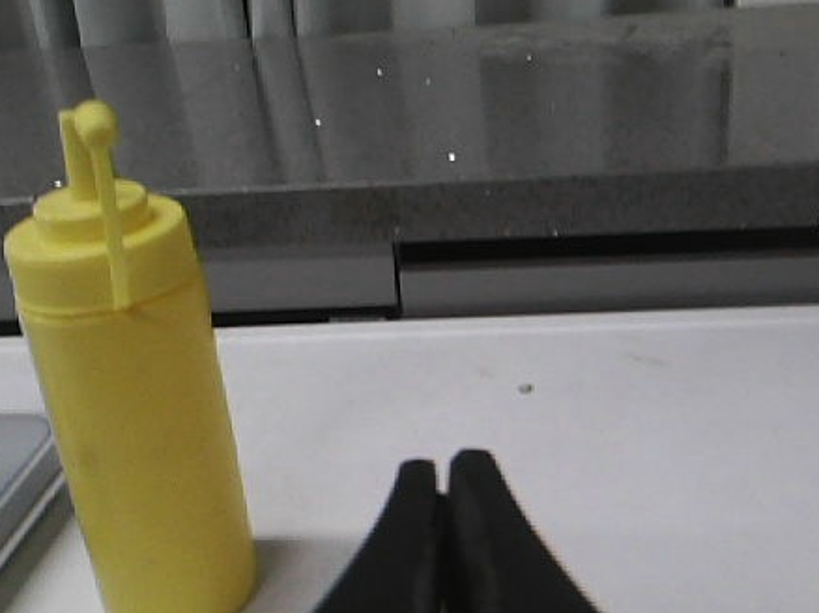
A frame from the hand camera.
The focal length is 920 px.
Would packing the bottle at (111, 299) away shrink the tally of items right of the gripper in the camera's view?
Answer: no
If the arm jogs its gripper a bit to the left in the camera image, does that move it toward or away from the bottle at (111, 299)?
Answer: toward
